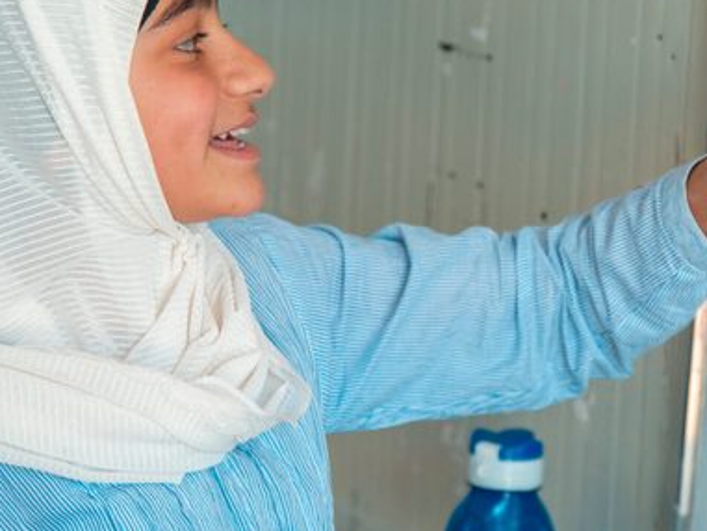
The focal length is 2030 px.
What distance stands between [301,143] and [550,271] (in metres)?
0.86

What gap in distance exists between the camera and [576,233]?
1485mm

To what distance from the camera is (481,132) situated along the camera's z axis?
6.47ft

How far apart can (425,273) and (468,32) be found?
1.71 ft

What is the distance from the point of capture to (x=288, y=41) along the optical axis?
2329 mm

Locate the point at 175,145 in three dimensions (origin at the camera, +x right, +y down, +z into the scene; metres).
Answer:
(-0.12, -0.08, 1.35)

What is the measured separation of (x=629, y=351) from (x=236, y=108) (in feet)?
1.13

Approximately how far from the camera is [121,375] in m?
1.29

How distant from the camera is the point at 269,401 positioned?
1.36 meters

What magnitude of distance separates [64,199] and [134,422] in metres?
0.15

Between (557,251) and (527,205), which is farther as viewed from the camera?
(527,205)

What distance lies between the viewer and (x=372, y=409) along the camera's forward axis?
1.56m

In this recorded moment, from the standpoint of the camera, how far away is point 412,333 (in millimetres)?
1518

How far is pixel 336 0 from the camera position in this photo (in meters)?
2.23

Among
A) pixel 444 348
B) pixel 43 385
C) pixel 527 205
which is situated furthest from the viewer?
pixel 527 205

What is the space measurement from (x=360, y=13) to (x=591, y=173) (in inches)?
18.8

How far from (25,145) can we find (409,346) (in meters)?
0.35

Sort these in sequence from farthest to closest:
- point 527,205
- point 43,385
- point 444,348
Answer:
point 527,205 → point 444,348 → point 43,385

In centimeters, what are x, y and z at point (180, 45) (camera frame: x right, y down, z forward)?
(-12, -15, 138)

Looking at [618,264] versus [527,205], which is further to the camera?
[527,205]

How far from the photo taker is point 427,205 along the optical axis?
2080mm

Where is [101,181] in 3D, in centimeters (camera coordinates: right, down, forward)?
(-16, -5, 131)
